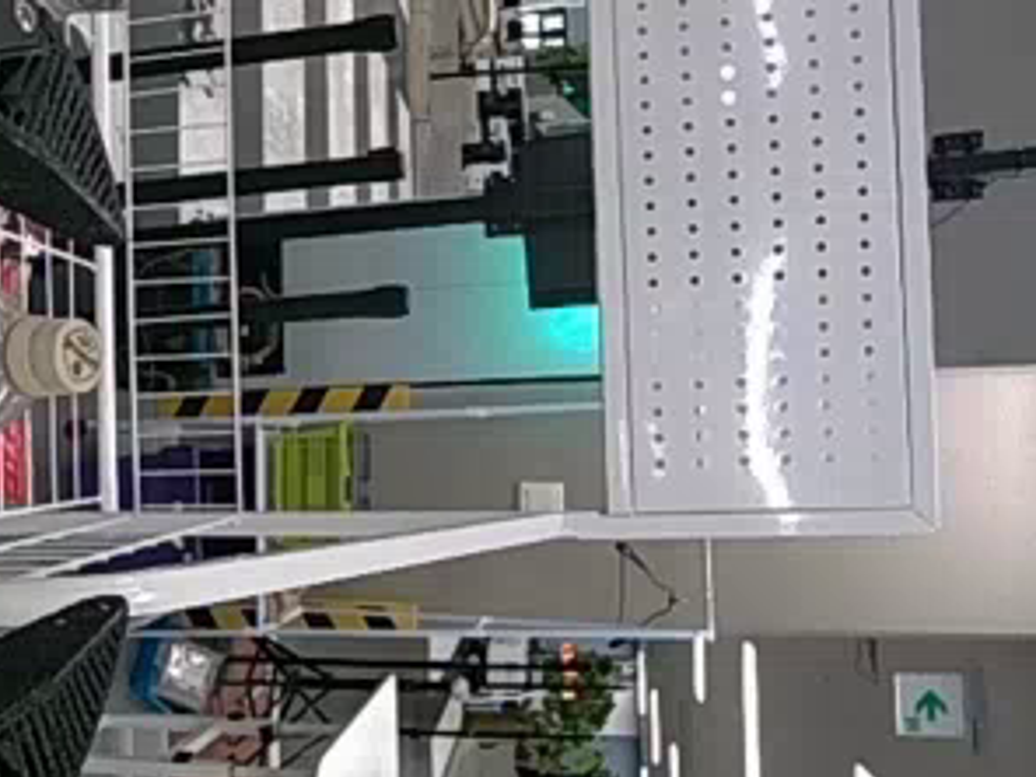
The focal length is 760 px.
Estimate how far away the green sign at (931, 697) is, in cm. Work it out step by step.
Real size ≈ 22.4 cm
Edges: (931, 673), (931, 736)
Apparent size = 736 - 673 = 63 px
Distance = focal length * real size / apparent size = 760 * 22.4 / 63 = 270.2 cm
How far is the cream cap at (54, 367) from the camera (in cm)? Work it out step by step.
Real size ≈ 2.8 cm
Edges: (54, 320), (54, 393)
Apparent size = 393 - 320 = 73 px
Distance = focal length * real size / apparent size = 760 * 2.8 / 73 = 29.2 cm
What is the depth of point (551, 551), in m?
2.079
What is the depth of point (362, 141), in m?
4.845
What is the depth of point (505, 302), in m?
2.143
